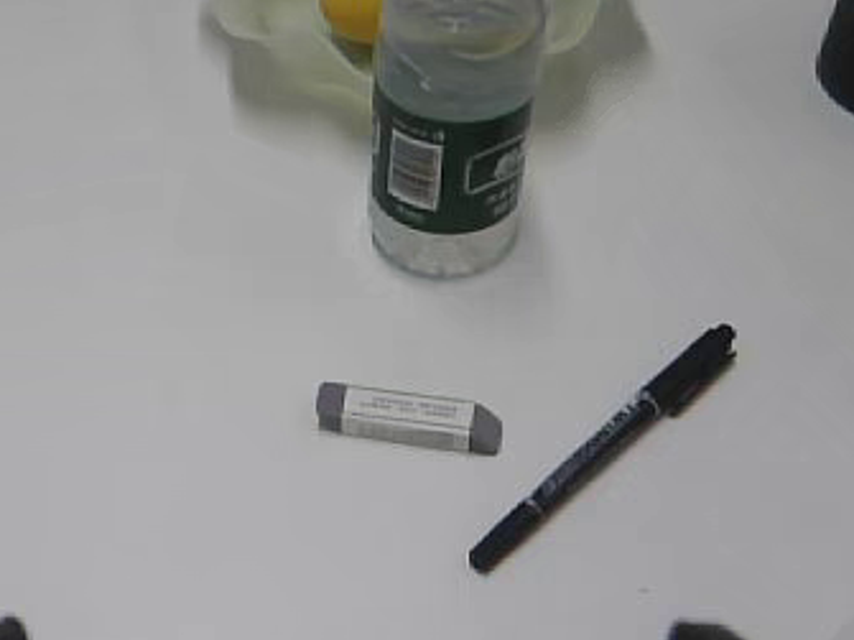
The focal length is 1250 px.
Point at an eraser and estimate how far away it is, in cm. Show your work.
Position in the image: (444, 421)
Opposite edges: (318, 406), (500, 430)
Size in the image = sqrt((500 - 318)^2 + (430 - 406)^2) = 184 px
Physical size: about 6.4 cm
Depth = focal length * physical size / size in the image = 1250 * 6.4 / 184 = 43.5 cm
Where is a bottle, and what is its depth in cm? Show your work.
Position in the image: (467, 11)
Opposite edges: (380, 30), (542, 50)
Size in the image = sqrt((542 - 380)^2 + (50 - 30)^2) = 163 px
Physical size: about 5.5 cm
Depth = focal length * physical size / size in the image = 1250 * 5.5 / 163 = 42.2 cm
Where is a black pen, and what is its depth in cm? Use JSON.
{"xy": [664, 396], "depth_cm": 44.2}
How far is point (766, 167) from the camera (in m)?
0.533
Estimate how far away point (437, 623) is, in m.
0.394
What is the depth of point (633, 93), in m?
0.567
